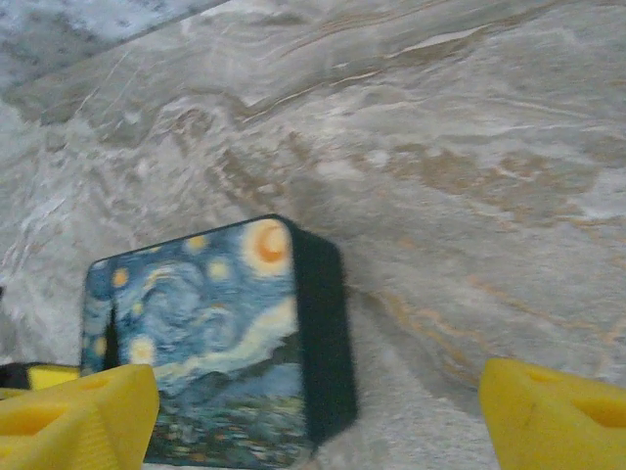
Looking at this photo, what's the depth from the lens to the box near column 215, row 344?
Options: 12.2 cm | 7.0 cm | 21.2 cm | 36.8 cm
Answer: 21.2 cm
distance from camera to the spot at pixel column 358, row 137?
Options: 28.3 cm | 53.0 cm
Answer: 28.3 cm
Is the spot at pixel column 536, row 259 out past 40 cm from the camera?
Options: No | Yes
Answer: No
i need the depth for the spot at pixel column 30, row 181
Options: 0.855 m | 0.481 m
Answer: 0.481 m
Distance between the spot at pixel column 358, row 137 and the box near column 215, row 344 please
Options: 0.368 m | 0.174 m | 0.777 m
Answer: 0.174 m
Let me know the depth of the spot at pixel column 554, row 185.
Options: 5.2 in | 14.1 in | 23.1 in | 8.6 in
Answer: 8.6 in
